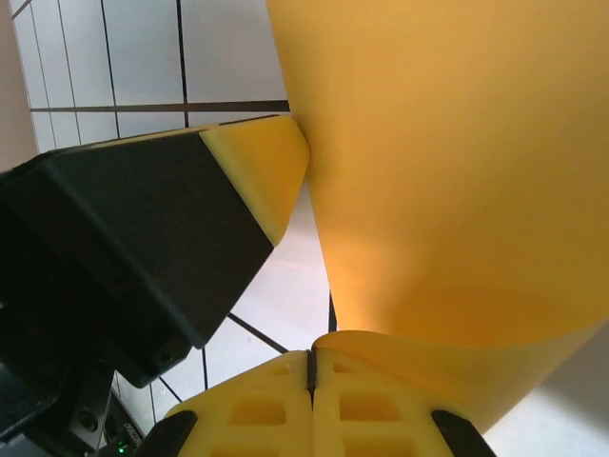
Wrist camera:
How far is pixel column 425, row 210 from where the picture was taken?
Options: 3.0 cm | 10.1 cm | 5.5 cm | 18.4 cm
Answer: 10.1 cm
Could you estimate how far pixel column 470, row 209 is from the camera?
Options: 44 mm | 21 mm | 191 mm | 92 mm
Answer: 92 mm
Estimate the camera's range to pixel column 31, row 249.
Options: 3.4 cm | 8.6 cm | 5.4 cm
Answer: 8.6 cm
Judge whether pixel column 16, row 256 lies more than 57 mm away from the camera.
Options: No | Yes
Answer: Yes
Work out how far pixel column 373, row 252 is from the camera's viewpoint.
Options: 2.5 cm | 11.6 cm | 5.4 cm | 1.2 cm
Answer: 11.6 cm
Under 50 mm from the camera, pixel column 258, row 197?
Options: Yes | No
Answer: No
